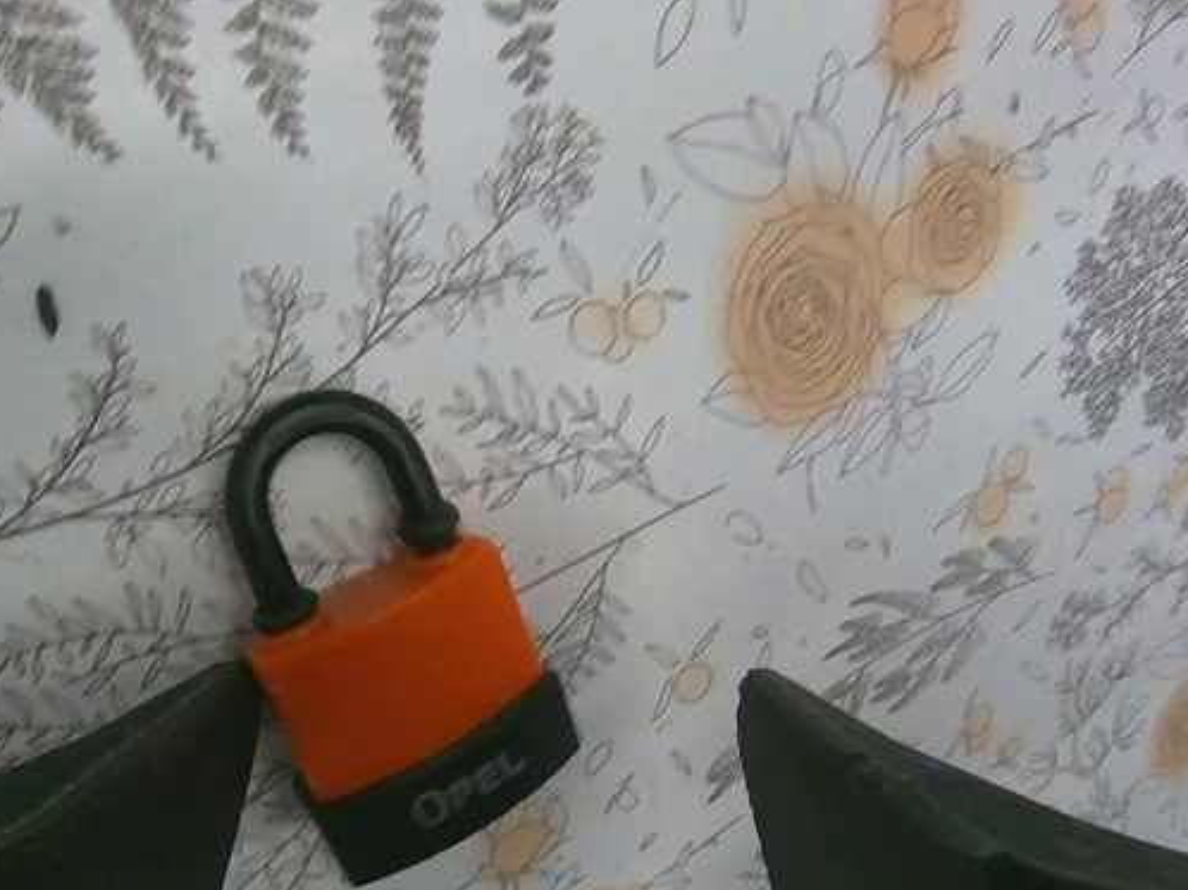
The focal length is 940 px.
Query: The orange-and-black padlock at pixel 421,714 width? Tell me briefly.
Result: Around 0.041 m, I'd say.
Query: What is the longest measurement of the orange-and-black padlock at pixel 421,714? Tell me briefly.
Result: Somewhere around 0.073 m.
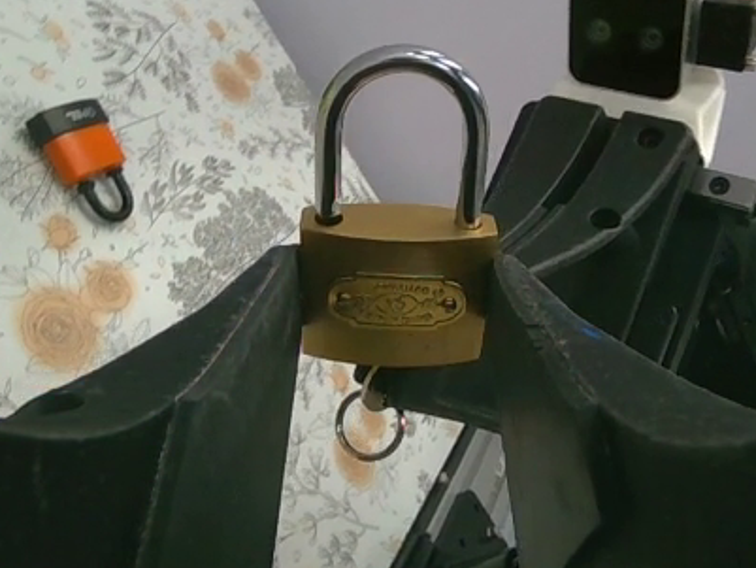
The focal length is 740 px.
Query: The brass padlock at pixel 393,276 width? Tell me briefly.
Result: Around 0.031 m, I'd say.
Query: What is the longest measurement of the brass padlock at pixel 393,276? Tell me briefly.
Result: Somewhere around 0.063 m.
